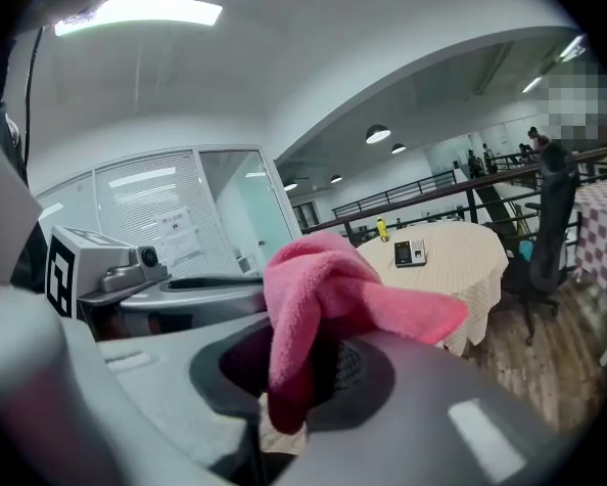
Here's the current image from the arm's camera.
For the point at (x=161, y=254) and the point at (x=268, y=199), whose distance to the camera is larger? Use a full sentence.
In this photo, of the point at (x=161, y=254) and the point at (x=268, y=199), the more distant one is the point at (x=268, y=199).
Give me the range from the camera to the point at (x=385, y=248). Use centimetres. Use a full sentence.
Relative to the camera, the point at (x=385, y=248) sits at a depth of 120 cm.
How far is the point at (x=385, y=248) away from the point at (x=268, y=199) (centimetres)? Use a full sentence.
Between the point at (x=385, y=248) and the point at (x=268, y=199), the distance is 212 cm.
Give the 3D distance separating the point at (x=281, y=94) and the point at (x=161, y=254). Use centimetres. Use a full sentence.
The distance of the point at (x=281, y=94) from the point at (x=161, y=254) is about 296 cm.
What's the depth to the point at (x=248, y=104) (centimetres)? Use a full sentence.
The camera is separated from the point at (x=248, y=104) by 223 cm.
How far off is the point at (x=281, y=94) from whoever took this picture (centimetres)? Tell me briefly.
The camera depth at the point at (x=281, y=94) is 195 cm.
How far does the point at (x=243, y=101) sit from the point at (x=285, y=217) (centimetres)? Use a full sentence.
The Euclidean distance from the point at (x=285, y=217) to the point at (x=243, y=101) measures 242 cm.
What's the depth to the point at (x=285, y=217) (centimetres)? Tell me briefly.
The camera depth at the point at (x=285, y=217) is 255 cm.
